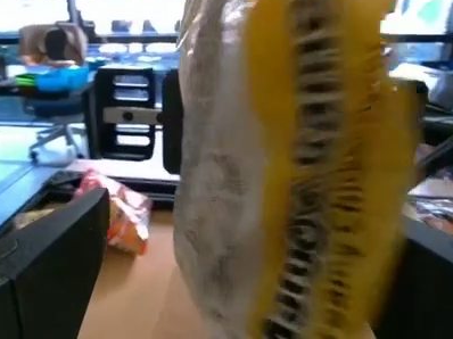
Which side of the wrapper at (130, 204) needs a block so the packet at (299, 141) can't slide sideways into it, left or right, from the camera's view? Right
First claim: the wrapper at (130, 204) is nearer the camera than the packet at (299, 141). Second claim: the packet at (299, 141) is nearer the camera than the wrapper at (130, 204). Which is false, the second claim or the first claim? The first claim
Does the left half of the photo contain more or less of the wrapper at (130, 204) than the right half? More
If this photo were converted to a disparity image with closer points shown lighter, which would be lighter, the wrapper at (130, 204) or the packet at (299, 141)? The packet
